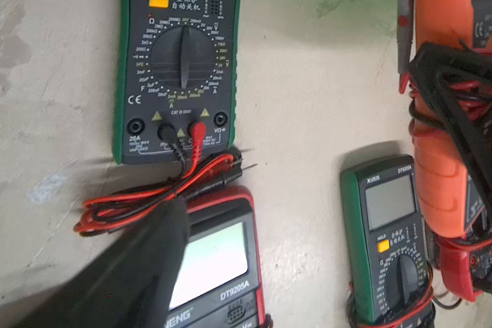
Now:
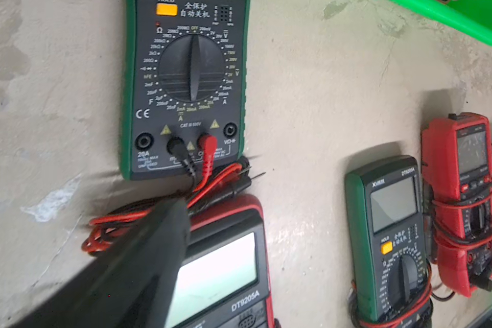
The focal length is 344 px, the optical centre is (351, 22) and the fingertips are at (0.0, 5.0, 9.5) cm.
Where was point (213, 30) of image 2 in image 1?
[204, 23]
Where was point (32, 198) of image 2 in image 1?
[29, 181]
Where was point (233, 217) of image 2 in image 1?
[222, 205]
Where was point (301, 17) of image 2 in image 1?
[293, 15]
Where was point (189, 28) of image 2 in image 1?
[180, 20]
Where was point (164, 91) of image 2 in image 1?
[155, 78]
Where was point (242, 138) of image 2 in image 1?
[232, 128]
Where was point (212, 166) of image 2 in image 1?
[202, 152]
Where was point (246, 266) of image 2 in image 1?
[235, 257]
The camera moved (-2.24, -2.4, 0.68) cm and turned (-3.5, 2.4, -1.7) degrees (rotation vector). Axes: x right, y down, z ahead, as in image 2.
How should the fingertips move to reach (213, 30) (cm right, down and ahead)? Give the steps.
In image 1: (204, 23)
Lens distortion: small
With the camera's turn undone = (204, 23) rotated by (3.5, -2.4, 1.7) degrees = (187, -3)
Parallax in y = -3 − 30 = -33 px
Pixels from centre = -3 − 22 = -25 px
Depth = (focal length × move down − pixels from centre × move ahead) / parallax = (344 × (-2.4) − (-25) × 0.68) / (-33) = (-825.6 − (-17)) / (-33) = -808.6 / (-33) = 24.5 cm
Right of the camera = (x − centre x) × depth / focal length = (213 − 351) × 24.5 / 344 = -9.8 cm
Down from the camera = (y − centre y) × depth / focal length = (30 − 22) × 24.5 / 344 = 0.6 cm
Offset = (right, down, depth) − fingertips = (-9.8, 0.6, 24.5) − (0.0, 5.0, 9.5) = (-9.8, -4.4, 15.0) cm
If I closed now, would that point be between the fingertips? no
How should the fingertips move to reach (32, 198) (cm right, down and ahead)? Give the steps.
In image 1: (29, 181)
Lens distortion: small
With the camera's turn undone = (29, 181) rotated by (3.5, -2.4, 1.7) degrees = (5, 152)
Parallax in y = 152 − 198 = -46 px
Pixels from centre = 152 − 22 = 130 px
Depth = (focal length × move down − pixels from centre × move ahead) / parallax = (344 × (-2.4) − 130 × 0.68) / (-46) = (-825.6 − 88.4) / (-46) = -914 / (-46) = 19.9 cm
Right of the camera ≈ -18.5 cm
Down from the camera ≈ 9.7 cm
Offset = (right, down, depth) − fingertips = (-18.5, 9.7, 19.9) − (0.0, 5.0, 9.5) = (-18.5, 4.7, 10.4) cm
If I closed now, would that point be between the fingertips? no
